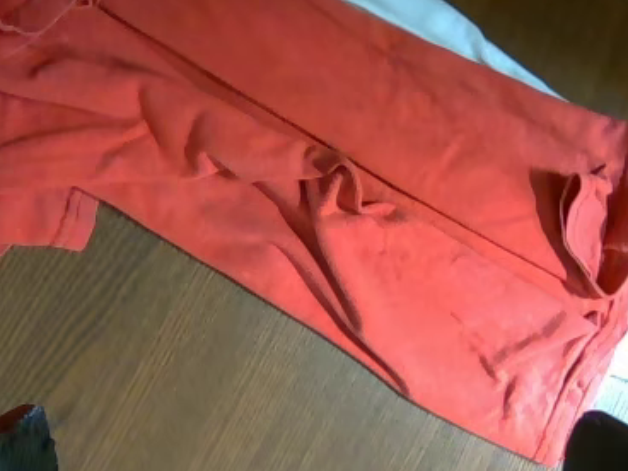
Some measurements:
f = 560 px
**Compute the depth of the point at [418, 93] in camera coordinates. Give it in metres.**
0.326 m.

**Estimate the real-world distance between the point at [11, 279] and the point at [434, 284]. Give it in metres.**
0.231 m.

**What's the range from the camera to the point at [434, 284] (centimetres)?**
33.0 cm.

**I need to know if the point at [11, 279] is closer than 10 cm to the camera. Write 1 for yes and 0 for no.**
0

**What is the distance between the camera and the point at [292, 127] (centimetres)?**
30.7 cm.

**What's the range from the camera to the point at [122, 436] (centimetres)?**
29.3 cm.

